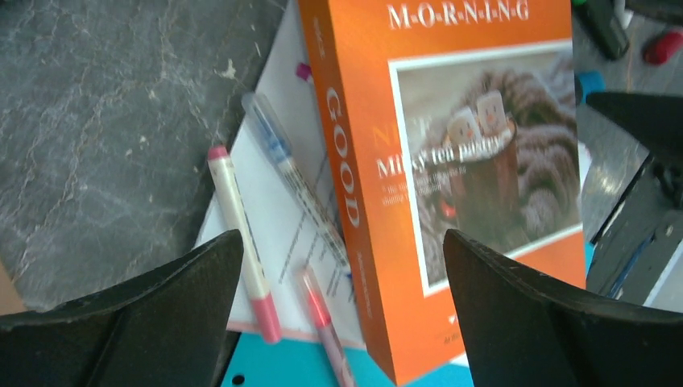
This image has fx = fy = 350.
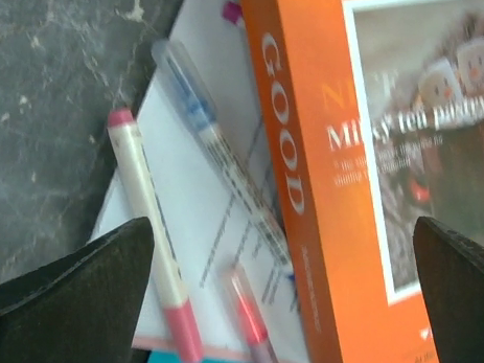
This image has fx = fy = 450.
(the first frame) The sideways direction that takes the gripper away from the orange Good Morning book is left.
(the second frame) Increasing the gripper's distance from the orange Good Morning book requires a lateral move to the left.
